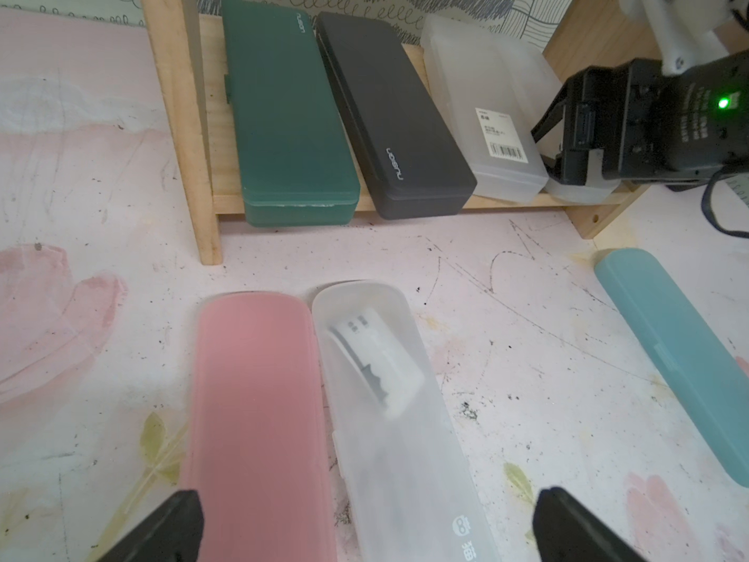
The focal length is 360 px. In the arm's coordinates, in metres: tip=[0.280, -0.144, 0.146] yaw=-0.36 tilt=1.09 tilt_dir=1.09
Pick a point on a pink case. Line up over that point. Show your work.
Pink case: pixel (259, 416)
Spot straight below the gripper: (321, 539)
Gap right in the image ~ -0.042 m
Gap up in the image ~ 0.058 m
Image right, in the arm's axes = (cos(yaw), sin(yaw)) = (cos(-0.36), sin(-0.36)) = (0.936, -0.352)
Image up, in the arm's axes = (-sin(yaw), cos(yaw)) = (0.352, 0.936)
Move = gap right * image right + gap up * image up = -0.042 * (0.936, -0.352) + 0.058 * (0.352, 0.936) = (-0.019, 0.069) m
New position = tip + move = (0.280, -0.144) + (-0.019, 0.069) = (0.261, -0.075) m
Length of the move = sqrt((-0.019)**2 + 0.069**2) = 0.072 m
Already lined up (within 0.02 m)? 0.072 >= 0.02, so no
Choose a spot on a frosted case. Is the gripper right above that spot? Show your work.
Frosted case: pixel (395, 465)
Spot straight below the gripper: (321, 539)
Gap right in the image ~ 0.046 m
Gap up in the image ~ 0.040 m
Image right, in the arm's axes = (cos(yaw), sin(yaw)) = (cos(-0.36), sin(-0.36)) = (0.936, -0.352)
Image up, in the arm's axes = (-sin(yaw), cos(yaw)) = (0.352, 0.936)
Move = gap right * image right + gap up * image up = 0.046 * (0.936, -0.352) + 0.040 * (0.352, 0.936) = (0.057, 0.021) m
New position = tip + move = (0.280, -0.144) + (0.057, 0.021) = (0.337, -0.123) m
Length of the move = sqrt(0.057**2 + 0.021**2) = 0.061 m
Lined up (within 0.02 m)? 0.061 >= 0.02, so no
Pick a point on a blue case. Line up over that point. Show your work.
Blue case: pixel (695, 367)
Spot straight below the gripper: (321, 539)
Gap right in the image ~ 0.322 m
Gap up in the image ~ 0.124 m
Image right, in the arm's axes = (cos(yaw), sin(yaw)) = (cos(-0.36), sin(-0.36)) = (0.936, -0.352)
Image up, in the arm's axes = (-sin(yaw), cos(yaw)) = (0.352, 0.936)
Move = gap right * image right + gap up * image up = 0.322 * (0.936, -0.352) + 0.124 * (0.352, 0.936) = (0.345, 0.003) m
New position = tip + move = (0.280, -0.144) + (0.345, 0.003) = (0.625, -0.141) m
Length of the move = sqrt(0.345**2 + 0.003**2) = 0.345 m
Already lined up (within 0.02 m)? 0.345 >= 0.02, so no
